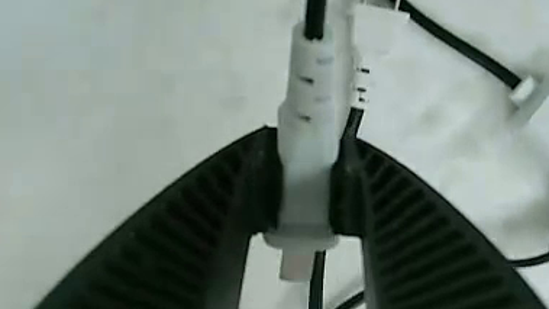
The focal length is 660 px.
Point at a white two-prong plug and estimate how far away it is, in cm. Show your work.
Position in the image: (375, 25)
Edges: (352, 30), (392, 47)
Apparent size = sqrt((392 - 352)^2 + (47 - 30)^2) = 43 px
Physical size: about 1.7 cm
Depth = focal length * physical size / apparent size = 660 * 1.7 / 43 = 26.1 cm
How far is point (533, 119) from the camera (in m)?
0.242
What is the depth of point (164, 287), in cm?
8.9
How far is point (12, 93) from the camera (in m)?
0.248
